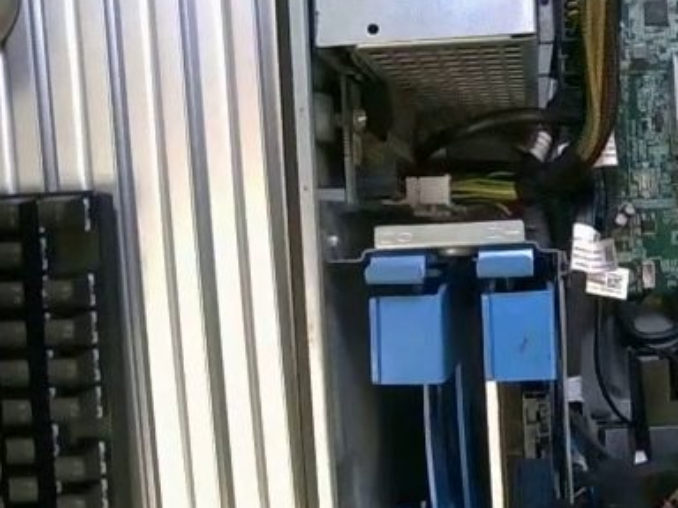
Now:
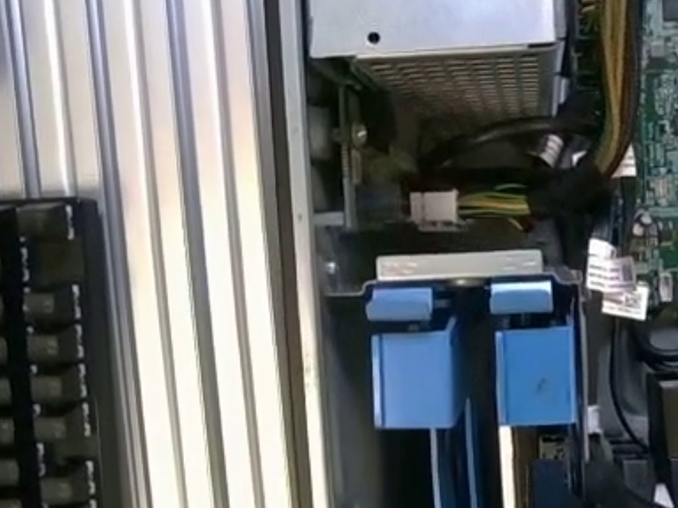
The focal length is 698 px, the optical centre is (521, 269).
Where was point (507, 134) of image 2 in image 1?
[497, 125]
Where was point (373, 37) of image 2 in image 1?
[372, 29]
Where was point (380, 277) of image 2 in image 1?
[378, 246]
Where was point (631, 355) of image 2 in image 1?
[616, 340]
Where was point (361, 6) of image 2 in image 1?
[361, 1]
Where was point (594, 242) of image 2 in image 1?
[578, 226]
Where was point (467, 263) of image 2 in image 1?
[456, 233]
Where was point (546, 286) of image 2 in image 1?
[528, 253]
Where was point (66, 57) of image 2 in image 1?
[85, 60]
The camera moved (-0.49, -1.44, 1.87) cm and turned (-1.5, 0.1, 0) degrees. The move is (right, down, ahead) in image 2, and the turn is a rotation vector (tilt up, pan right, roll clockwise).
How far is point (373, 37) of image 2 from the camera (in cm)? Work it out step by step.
Same point in image 1: (372, 29)
Lens distortion: small
Corrected for the turn = (372, 29) rotated by (1.5, -0.1, 0) degrees = (369, 8)
Shift in y = 8 − 37 = -29 px
Pixels from centre = 8 − 269 = -261 px
Depth = (focal length × move down − pixels from centre × move ahead) ÷ shift = (698 × (-1.44) − (-261) × 1.87) ÷ (-29) = (-1005.12 − (-488.07)) ÷ (-29) = -517.05 ÷ (-29) = 17.8 cm
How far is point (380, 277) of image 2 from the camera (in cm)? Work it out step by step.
Same point in image 1: (378, 246)
Lens distortion: small
Corrected for the turn = (378, 246) rotated by (1.5, -0.1, 0) degrees = (377, 228)
Shift in y = 228 − 277 = -49 px
Pixels from centre = 228 − 269 = -41 px
Depth = (focal length × move down − pixels from centre × move ahead) ÷ shift = (698 × (-1.44) − (-41) × 1.87) ÷ (-49) = (-1005.12 − (-76.67)) ÷ (-49) = -928.45 ÷ (-49) = 18.9 cm
